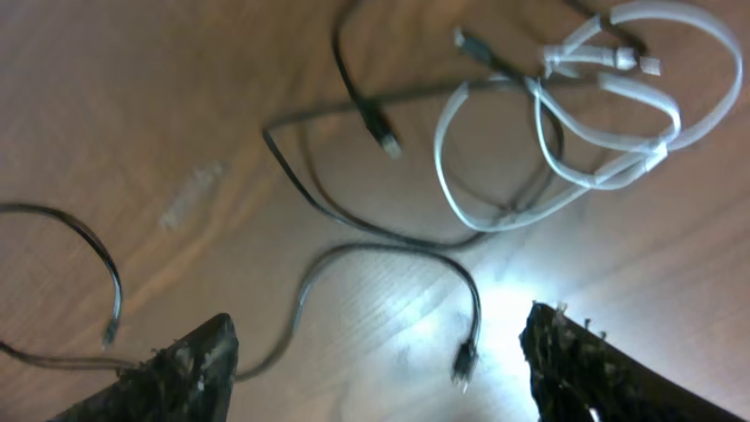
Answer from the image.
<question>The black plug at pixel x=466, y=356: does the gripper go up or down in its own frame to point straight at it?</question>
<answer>For pointing at the black plug at pixel x=466, y=356, the required vertical shift in the gripper frame is down.</answer>
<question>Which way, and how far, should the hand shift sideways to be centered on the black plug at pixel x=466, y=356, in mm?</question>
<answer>83 mm to the right to line up with the black plug at pixel x=466, y=356.</answer>
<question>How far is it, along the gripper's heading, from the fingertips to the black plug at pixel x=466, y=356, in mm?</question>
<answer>I'd say 180 mm.</answer>
